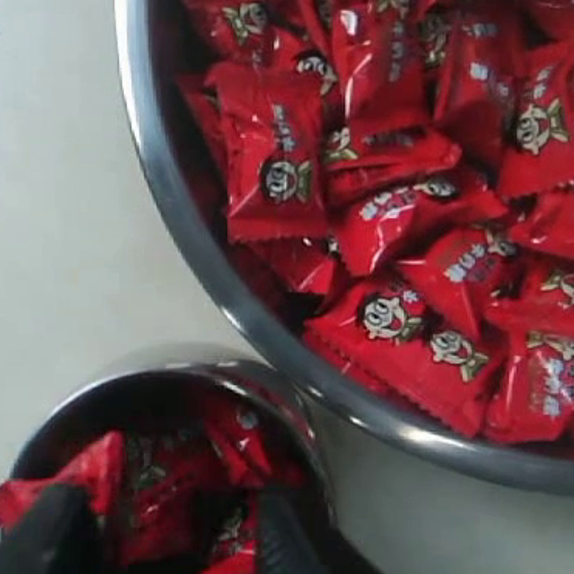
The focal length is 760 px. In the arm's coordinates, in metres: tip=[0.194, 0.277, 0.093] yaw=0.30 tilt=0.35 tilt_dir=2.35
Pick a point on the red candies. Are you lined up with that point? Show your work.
Red candies: at (426, 181)
Where the gripper would land: (211, 456)
Gap right in the picture ≈ 0.052 m
Gap up in the picture ≈ 0.069 m
Picture right, in the arm's axes = (cos(yaw), sin(yaw)) = (cos(0.30), sin(0.30)) = (0.955, 0.296)
Picture up, in the arm's axes = (-sin(yaw), cos(yaw)) = (-0.296, 0.955)
Move = gap right · picture right + gap up · picture up = 0.052 · (0.955, 0.296) + 0.069 · (-0.296, 0.955) = (0.029, 0.081) m
Target = tip + move = (0.194, 0.277) + (0.029, 0.081) = (0.223, 0.358) m
Distance to move = √(0.029² + 0.081²) = 0.086 m
Lined up (within 0.02 m)? 0.086 ≥ 0.02, so no
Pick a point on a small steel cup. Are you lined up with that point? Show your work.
Small steel cup: at (140, 372)
Where the gripper would land: (211, 456)
Gap right in the picture ≈ -0.011 m
Gap up in the picture ≈ 0.023 m
Picture right, in the arm's axes = (cos(yaw), sin(yaw)) = (cos(0.30), sin(0.30)) = (0.955, 0.296)
Picture up, in the arm's axes = (-sin(yaw), cos(yaw)) = (-0.296, 0.955)
Move = gap right · picture right + gap up · picture up = -0.011 · (0.955, 0.296) + 0.023 · (-0.296, 0.955) = (-0.017, 0.019) m
Target = tip + move = (0.194, 0.277) + (-0.017, 0.019) = (0.177, 0.296) m
Distance to move = √((-0.017)² + 0.019²) = 0.025 m
Lined up (within 0.02 m)? 0.025 ≥ 0.02, so no
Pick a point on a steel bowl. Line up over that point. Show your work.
Steel bowl: at (194, 259)
Where the gripper would land: (211, 456)
Gap right in the picture ≈ -0.005 m
Gap up in the picture ≈ 0.047 m
Picture right, in the arm's axes = (cos(yaw), sin(yaw)) = (cos(0.30), sin(0.30)) = (0.955, 0.296)
Picture up, in the arm's axes = (-sin(yaw), cos(yaw)) = (-0.296, 0.955)
Move = gap right · picture right + gap up · picture up = -0.005 · (0.955, 0.296) + 0.047 · (-0.296, 0.955) = (-0.019, 0.043) m
Target = tip + move = (0.194, 0.277) + (-0.019, 0.043) = (0.175, 0.320) m
Distance to move = √((-0.019)² + 0.043²) = 0.047 m
Lined up to begin with (within 0.02 m)? 0.047 ≥ 0.02, so no
